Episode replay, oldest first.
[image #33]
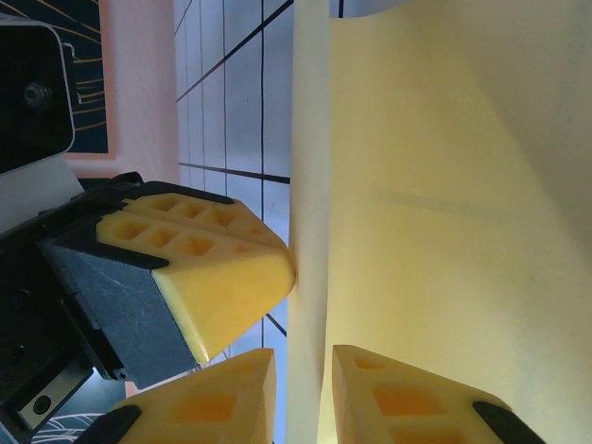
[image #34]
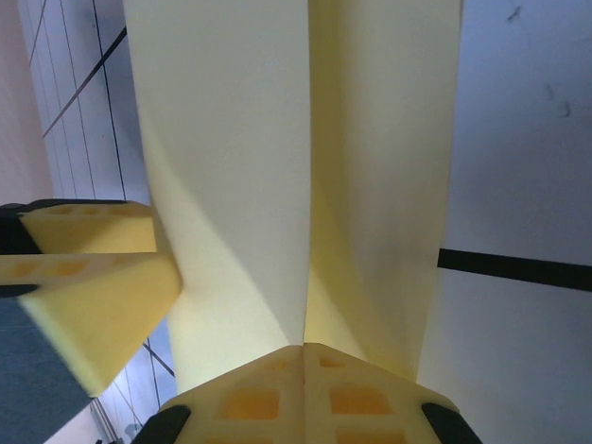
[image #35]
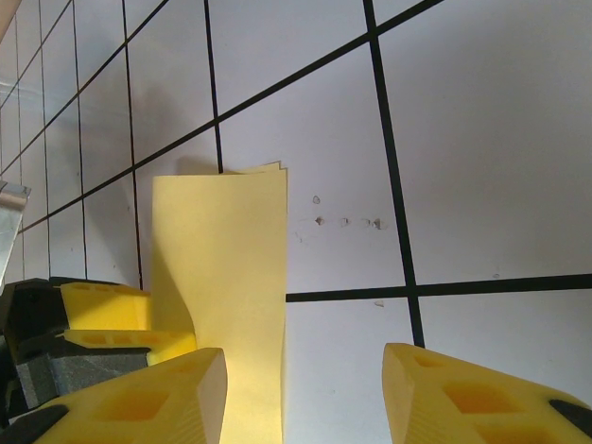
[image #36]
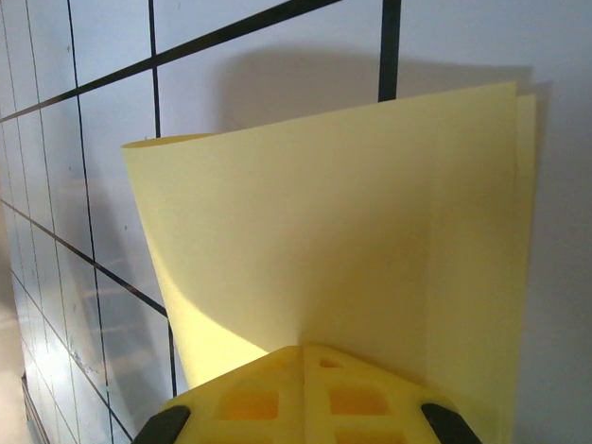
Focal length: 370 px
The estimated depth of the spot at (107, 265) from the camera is 8.1 in.
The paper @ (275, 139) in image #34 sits 3.8 in from the camera.
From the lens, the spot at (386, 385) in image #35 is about 3.5 in away.
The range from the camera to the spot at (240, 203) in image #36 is 3.6 in.
